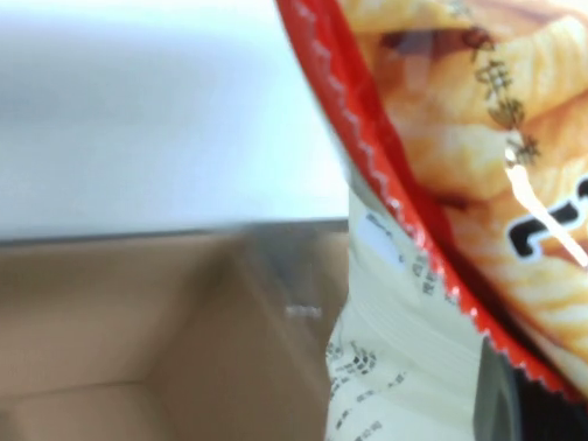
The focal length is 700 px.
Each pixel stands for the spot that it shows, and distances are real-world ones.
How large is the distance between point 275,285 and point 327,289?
3.0cm

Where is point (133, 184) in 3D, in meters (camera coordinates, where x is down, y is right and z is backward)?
(-0.018, -0.081, -0.354)

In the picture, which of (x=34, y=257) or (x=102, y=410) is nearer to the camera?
(x=34, y=257)

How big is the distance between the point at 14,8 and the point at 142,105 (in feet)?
0.25

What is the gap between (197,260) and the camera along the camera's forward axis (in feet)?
1.27

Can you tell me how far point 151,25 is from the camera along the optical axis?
0.936ft

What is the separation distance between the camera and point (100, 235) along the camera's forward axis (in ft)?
1.15

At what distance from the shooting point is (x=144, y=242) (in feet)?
1.16

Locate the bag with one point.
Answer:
(503, 152)

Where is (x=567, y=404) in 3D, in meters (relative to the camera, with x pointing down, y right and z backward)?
(0.022, 0.033, -0.087)

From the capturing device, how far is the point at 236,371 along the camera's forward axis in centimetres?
40.0

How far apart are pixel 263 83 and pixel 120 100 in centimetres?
7.3

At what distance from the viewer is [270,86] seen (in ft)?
1.15

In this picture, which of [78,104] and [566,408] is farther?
[78,104]

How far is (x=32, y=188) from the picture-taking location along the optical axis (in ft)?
1.05

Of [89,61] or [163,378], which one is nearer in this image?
[89,61]

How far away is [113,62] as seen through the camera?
290 millimetres

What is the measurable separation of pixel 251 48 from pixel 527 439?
0.27 metres
